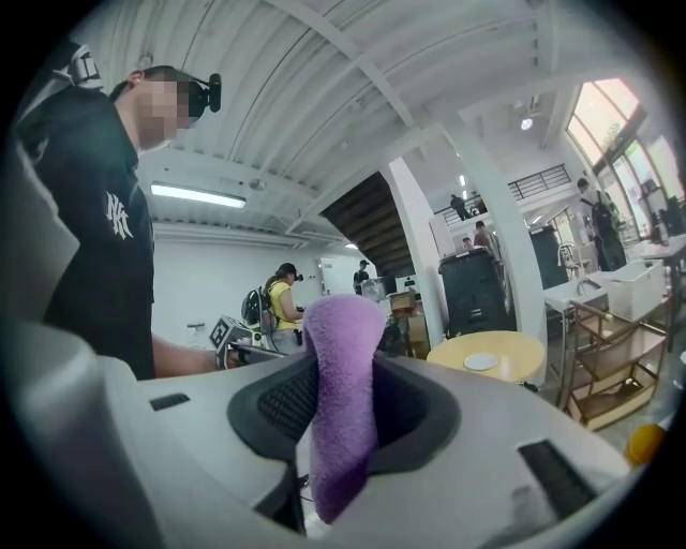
1. which one is more distant the spot at column 267, row 208 or the spot at column 444, row 275
Answer in a sentence.
Between the spot at column 267, row 208 and the spot at column 444, row 275, the one lying at greater depth is the spot at column 267, row 208.
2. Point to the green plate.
There isn't a green plate in this view.
3. Which sits in front relative to the camera, the purple cloth or the spot at column 461, row 254? Answer in a sentence.
Depth-wise, of the purple cloth and the spot at column 461, row 254, the nearer is the purple cloth.
